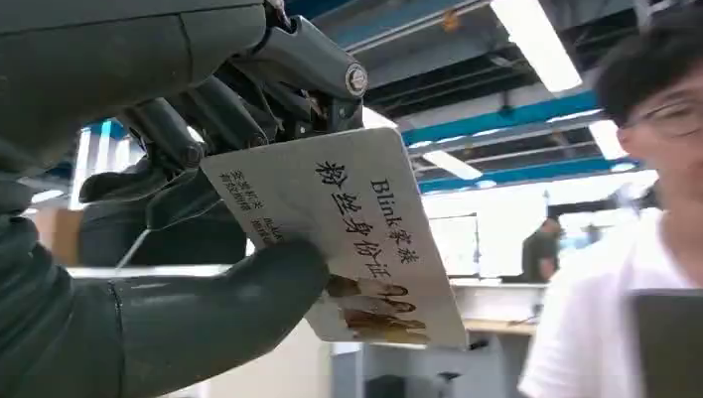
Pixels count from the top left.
viewer distance to pixel (x=701, y=376)	0.184 m
viewer distance to pixel (x=672, y=341)	0.187 m
viewer distance to pixel (x=157, y=254)	0.590 m
viewer distance to pixel (x=212, y=233)	0.619 m
viewer distance to pixel (x=186, y=242)	0.599 m
viewer distance to pixel (x=128, y=252)	0.589 m
